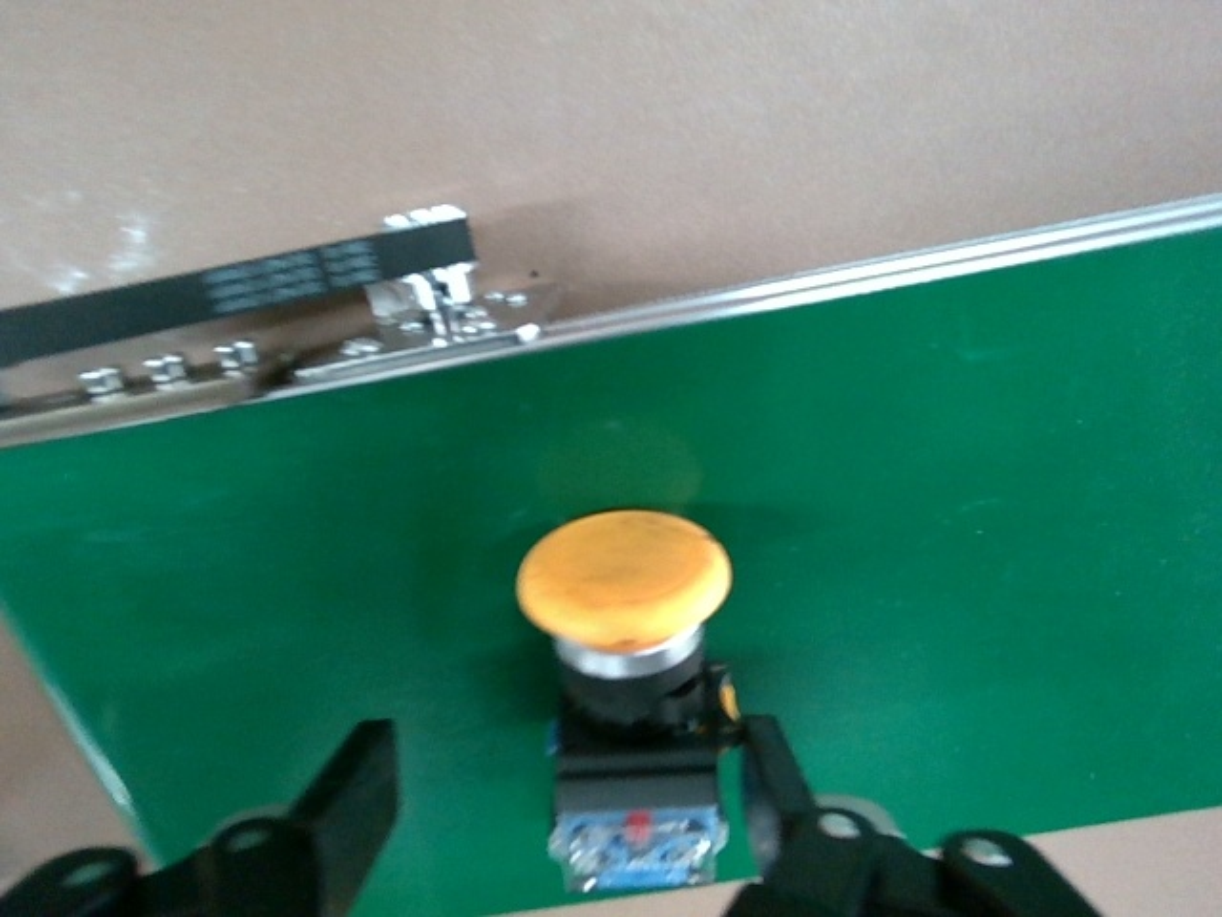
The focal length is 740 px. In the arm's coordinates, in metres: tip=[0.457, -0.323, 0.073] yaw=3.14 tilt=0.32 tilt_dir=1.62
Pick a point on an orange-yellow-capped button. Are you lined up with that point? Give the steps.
Orange-yellow-capped button: pixel (621, 581)
Spot straight below the gripper: (570, 746)
Gap right in the picture ≈ 0.012 m
Gap up in the picture ≈ 0.047 m
Picture right, in the arm's axes = (cos(yaw), sin(yaw)) = (cos(3.14), sin(3.14)) = (-1.000, 0.002)
Picture up, in the arm's axes = (-sin(yaw), cos(yaw)) = (-0.002, -1.000)
Move = gap right × picture right + gap up × picture up = 0.012 × (-1.000, 0.002) + 0.047 × (-0.002, -1.000) = (-0.012, -0.047) m
Target = tip + move = (0.457, -0.323) + (-0.012, -0.047) = (0.445, -0.370) m
Distance to move = √((-0.012)² + (-0.047)²) = 0.049 m
Lined up (within 0.02 m)? 0.049 ≥ 0.02, so no
